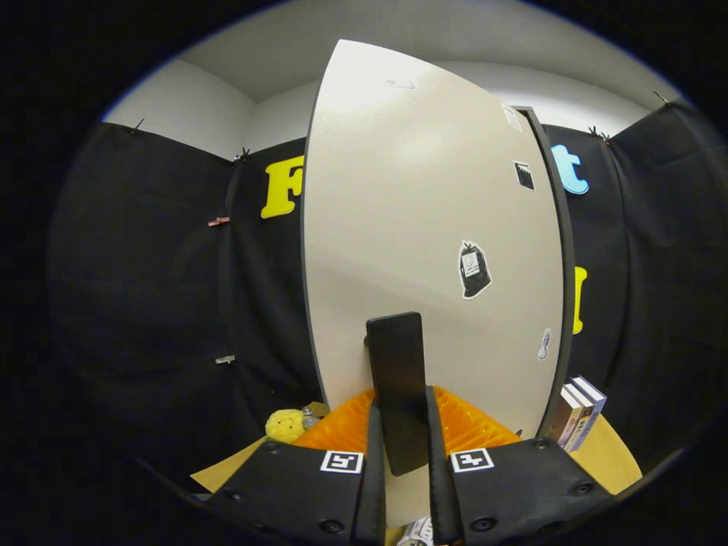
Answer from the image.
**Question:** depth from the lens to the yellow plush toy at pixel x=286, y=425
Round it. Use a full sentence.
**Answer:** As far as I can tell, the yellow plush toy at pixel x=286, y=425 is 60 centimetres from the camera.

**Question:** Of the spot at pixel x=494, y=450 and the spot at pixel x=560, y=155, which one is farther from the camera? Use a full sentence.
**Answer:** Of the spot at pixel x=560, y=155 and the spot at pixel x=494, y=450, the one with the larger depth is the spot at pixel x=560, y=155.

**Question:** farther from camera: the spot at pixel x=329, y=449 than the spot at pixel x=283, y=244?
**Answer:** no

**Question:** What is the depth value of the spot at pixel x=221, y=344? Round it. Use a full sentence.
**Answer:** Relative to the camera, the spot at pixel x=221, y=344 sits at a depth of 90 centimetres.

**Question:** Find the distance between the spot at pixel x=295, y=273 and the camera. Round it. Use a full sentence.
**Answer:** As far as I can tell, the spot at pixel x=295, y=273 is 92 centimetres from the camera.

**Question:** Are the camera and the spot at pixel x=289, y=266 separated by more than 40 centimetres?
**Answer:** yes

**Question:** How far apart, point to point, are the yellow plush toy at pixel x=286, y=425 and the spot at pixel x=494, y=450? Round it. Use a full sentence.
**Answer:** A straight line from the yellow plush toy at pixel x=286, y=425 to the spot at pixel x=494, y=450 would be 78 centimetres long.

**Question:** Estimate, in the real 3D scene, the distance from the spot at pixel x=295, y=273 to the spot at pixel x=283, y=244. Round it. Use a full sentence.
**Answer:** The direct distance between the spot at pixel x=295, y=273 and the spot at pixel x=283, y=244 works out to 14 centimetres.

